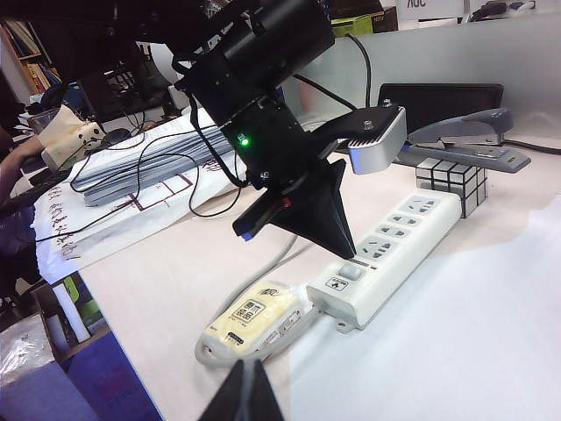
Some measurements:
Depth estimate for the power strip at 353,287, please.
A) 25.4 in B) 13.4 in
B
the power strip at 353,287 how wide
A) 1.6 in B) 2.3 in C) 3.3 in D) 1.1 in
B
